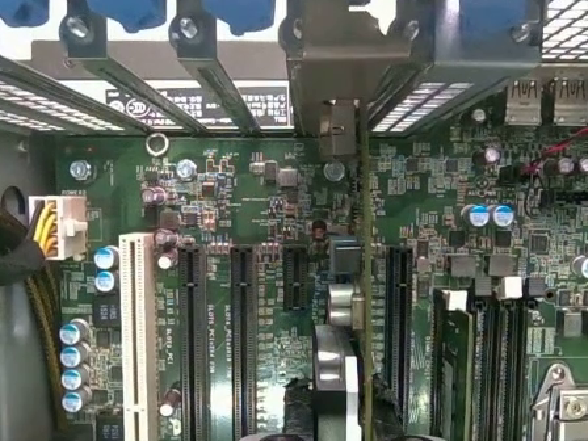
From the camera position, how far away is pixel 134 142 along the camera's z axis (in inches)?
8.13

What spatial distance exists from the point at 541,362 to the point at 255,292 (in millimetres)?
121

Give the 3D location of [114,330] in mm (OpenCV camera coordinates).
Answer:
(-72, 44, 208)

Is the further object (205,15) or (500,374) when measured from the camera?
(500,374)

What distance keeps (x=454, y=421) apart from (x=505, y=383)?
0.030m

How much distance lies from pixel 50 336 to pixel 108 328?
2.2 centimetres

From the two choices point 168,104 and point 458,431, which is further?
point 458,431

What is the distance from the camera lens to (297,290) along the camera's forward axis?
203 mm

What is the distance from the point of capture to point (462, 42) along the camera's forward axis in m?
0.096

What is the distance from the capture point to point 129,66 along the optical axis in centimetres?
10.8

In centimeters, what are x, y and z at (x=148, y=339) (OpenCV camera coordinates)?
(-5.7, 4.7, 20.2)

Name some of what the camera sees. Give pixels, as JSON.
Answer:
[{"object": "gpu", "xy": [340, 381]}]

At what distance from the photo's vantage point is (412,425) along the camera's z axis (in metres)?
0.206

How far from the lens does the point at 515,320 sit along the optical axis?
203 millimetres

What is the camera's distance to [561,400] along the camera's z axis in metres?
0.203

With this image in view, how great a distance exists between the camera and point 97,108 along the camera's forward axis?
15.5 cm

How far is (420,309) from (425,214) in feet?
0.125

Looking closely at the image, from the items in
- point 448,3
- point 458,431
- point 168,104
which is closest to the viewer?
point 448,3
